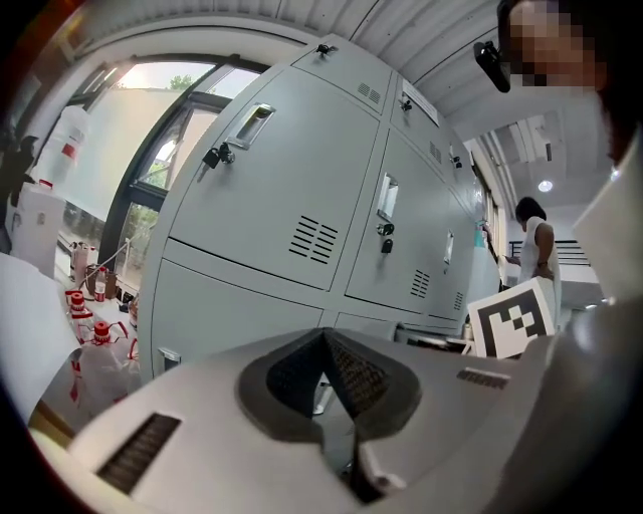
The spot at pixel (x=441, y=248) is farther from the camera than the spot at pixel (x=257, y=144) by 18 cm.
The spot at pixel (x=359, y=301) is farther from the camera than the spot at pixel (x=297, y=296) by 4 cm.
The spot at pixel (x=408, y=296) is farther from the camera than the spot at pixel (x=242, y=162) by 13 cm.
